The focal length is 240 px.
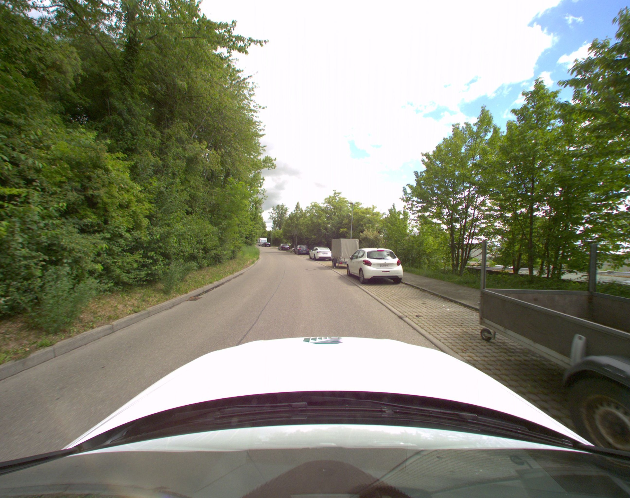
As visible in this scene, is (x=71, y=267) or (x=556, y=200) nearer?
(x=71, y=267)

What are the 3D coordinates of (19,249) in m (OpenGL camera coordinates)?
(-4.64, -0.03, -3.65)

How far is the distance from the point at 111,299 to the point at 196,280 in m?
3.55

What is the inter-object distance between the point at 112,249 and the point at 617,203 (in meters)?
14.2

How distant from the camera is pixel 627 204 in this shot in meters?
5.96

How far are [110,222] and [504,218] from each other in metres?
14.2

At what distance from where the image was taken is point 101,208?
17.4ft

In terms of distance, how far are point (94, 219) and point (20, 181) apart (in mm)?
1134

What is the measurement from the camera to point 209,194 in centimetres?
1419

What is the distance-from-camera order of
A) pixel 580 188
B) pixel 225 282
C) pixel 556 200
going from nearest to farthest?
1. pixel 580 188
2. pixel 556 200
3. pixel 225 282

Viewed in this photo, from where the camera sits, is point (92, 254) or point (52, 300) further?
point (92, 254)

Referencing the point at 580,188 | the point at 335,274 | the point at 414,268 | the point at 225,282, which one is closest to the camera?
the point at 580,188

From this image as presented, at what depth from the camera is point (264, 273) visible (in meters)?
14.1

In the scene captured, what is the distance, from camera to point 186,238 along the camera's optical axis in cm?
849

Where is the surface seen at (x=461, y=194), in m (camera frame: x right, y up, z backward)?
(7.48, 2.77, -12.42)

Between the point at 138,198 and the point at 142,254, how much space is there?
1.47m

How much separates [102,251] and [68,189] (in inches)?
53.0

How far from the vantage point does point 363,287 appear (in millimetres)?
8701

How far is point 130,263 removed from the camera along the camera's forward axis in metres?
5.66

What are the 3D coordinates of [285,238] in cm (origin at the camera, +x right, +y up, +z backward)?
(-917, 236, -6380)

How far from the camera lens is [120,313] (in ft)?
16.4

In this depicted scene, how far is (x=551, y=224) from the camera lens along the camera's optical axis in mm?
7777
